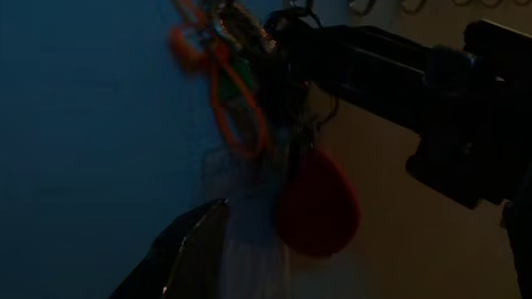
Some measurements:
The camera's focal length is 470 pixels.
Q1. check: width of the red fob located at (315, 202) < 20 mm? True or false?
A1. false

